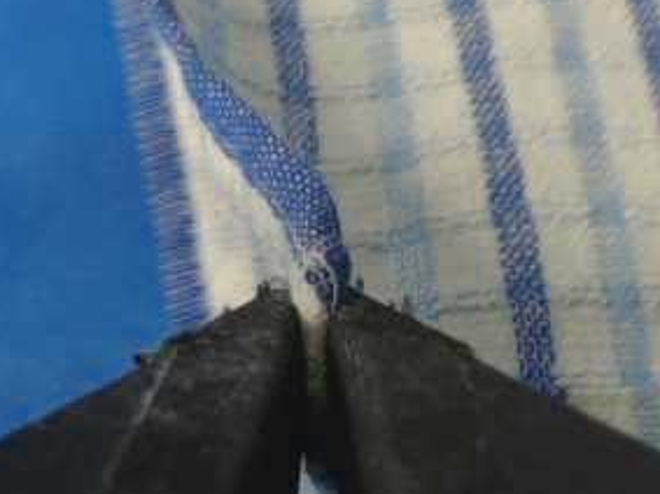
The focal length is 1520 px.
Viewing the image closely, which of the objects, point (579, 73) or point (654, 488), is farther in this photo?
point (579, 73)

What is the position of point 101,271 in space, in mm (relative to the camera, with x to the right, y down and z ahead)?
(-35, 4, 232)

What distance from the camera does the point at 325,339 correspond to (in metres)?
0.14

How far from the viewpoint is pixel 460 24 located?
0.749ft

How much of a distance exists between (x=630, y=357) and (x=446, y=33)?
0.185 feet

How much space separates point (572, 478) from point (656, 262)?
12.4 centimetres

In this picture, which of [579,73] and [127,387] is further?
[579,73]

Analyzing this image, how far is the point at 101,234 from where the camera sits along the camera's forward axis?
0.768 ft

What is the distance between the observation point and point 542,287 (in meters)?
0.21

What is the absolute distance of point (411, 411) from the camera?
110 millimetres

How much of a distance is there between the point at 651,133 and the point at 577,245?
21mm

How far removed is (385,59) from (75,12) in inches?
2.10

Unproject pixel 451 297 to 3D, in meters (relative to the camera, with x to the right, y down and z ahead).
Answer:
(0.017, 0.007, 0.216)

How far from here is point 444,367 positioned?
0.407 feet

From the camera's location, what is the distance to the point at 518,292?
0.21 m

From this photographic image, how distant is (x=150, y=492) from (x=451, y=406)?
0.03 m

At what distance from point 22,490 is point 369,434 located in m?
0.03

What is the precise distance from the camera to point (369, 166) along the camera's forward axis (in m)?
0.22

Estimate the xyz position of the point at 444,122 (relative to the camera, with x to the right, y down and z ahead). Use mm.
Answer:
(17, -18, 224)

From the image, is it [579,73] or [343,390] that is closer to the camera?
[343,390]

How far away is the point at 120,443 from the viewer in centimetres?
10.3
